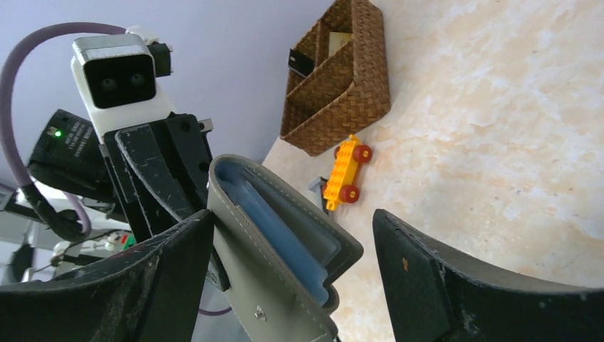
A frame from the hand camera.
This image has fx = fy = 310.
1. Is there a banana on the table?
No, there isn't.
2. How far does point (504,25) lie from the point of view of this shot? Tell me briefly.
The distance between the lens and point (504,25) is 36.2 centimeters.
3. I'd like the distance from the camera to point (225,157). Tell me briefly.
By my estimate, point (225,157) is 13.3 centimeters from the camera.
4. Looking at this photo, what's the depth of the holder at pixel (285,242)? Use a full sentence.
The estimated depth of the holder at pixel (285,242) from the camera is 12.0 centimeters.
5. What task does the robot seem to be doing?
It seems to be handling a grey, open container above a table.
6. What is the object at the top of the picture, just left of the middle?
It is a brown woven basket with compartments.
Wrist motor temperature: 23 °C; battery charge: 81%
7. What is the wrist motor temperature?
23 °C
